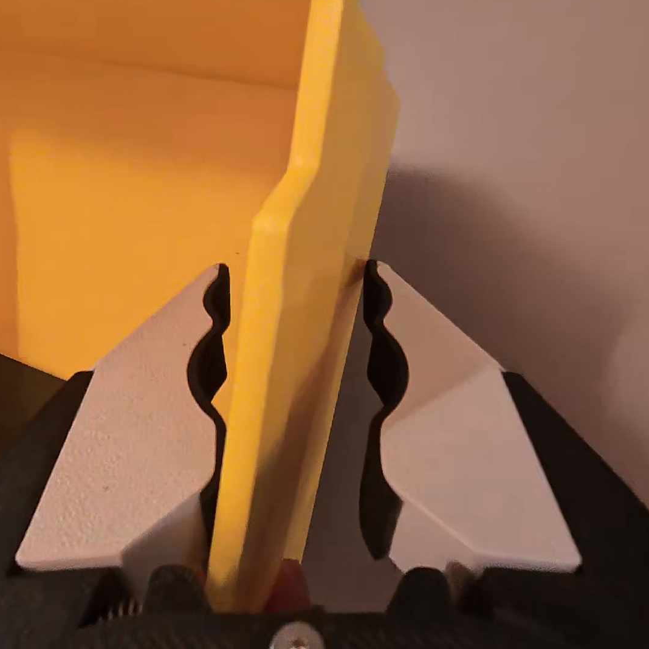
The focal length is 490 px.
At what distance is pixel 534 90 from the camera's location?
17.1 centimetres

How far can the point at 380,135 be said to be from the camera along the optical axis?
118mm

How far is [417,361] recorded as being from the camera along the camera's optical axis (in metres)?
0.097

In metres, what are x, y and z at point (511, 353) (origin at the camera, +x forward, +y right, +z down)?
(0.182, 0.067, 0.010)

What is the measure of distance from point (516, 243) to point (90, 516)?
0.160 m

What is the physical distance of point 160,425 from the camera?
0.080m

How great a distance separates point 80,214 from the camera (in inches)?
7.20

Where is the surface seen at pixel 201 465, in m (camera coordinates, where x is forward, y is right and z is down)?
(0.074, -0.019, 0.021)

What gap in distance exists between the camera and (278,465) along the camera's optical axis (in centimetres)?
8.9

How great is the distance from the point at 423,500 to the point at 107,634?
0.042 m

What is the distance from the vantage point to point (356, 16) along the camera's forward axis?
74 millimetres

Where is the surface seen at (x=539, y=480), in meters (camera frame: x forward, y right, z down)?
(0.074, 0.031, 0.023)

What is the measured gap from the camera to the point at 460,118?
0.180m

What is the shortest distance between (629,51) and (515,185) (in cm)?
5.1

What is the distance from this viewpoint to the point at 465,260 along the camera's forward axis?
0.605ft
